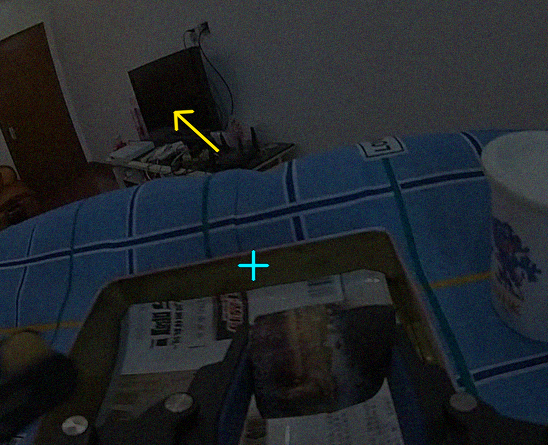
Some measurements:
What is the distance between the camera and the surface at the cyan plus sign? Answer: roughly 23.1 cm
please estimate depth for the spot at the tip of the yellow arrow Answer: roughly 189.5 cm
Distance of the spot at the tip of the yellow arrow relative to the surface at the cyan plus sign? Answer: roughly 186.3 cm
